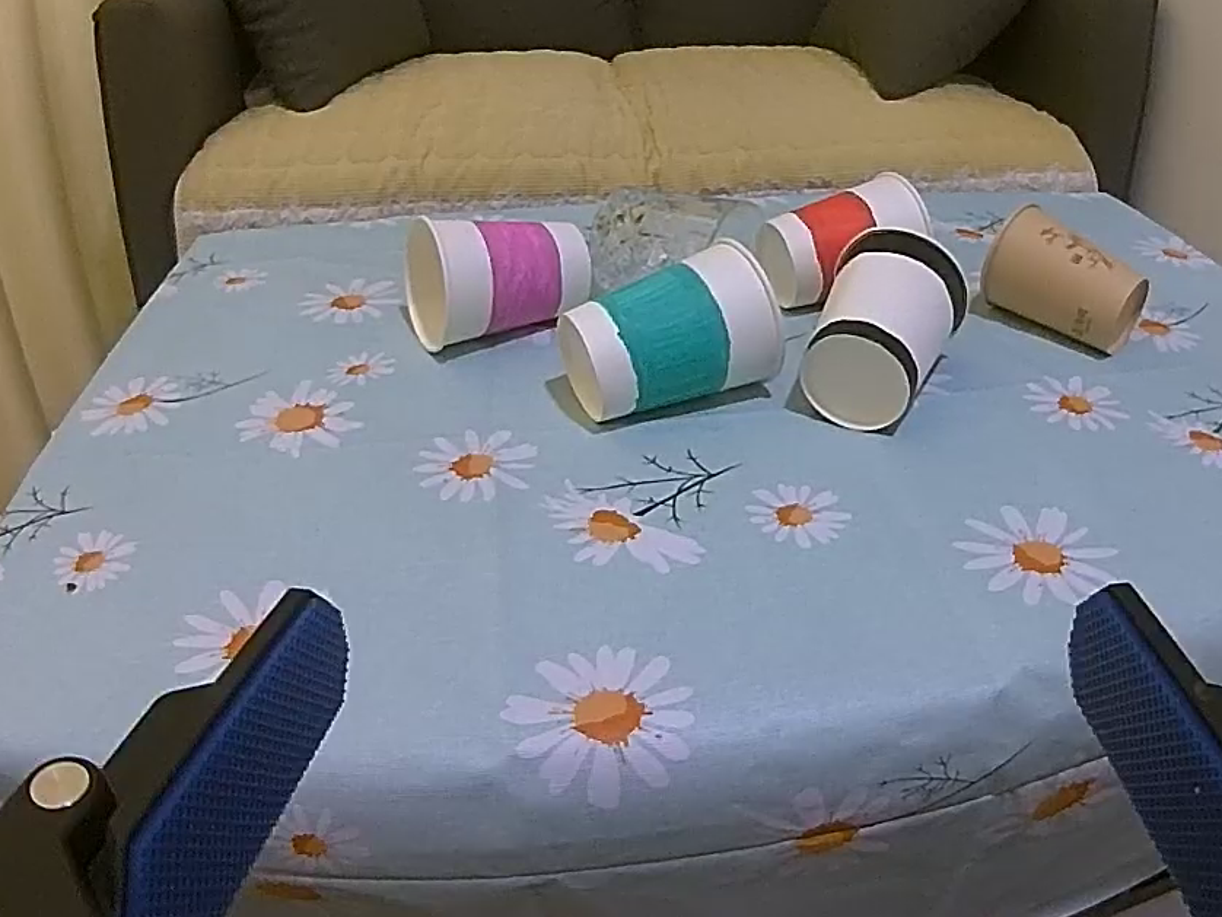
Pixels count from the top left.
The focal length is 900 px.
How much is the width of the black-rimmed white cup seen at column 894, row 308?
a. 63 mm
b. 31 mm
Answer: a
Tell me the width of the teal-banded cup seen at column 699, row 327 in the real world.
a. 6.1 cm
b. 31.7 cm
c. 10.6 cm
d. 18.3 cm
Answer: a
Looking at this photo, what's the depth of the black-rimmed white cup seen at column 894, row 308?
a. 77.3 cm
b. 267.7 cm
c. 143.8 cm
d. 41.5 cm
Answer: d
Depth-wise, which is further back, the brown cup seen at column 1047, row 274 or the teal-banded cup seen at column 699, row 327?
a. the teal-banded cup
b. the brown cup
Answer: b
